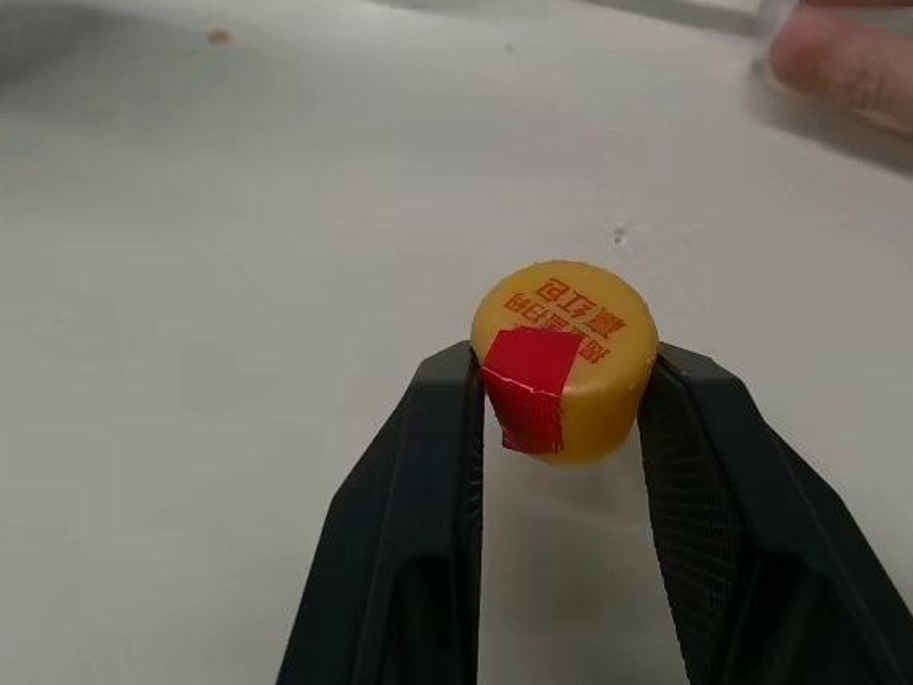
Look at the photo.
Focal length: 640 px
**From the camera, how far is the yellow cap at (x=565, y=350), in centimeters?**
8.5 cm

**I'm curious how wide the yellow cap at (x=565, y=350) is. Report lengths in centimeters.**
2.5 cm

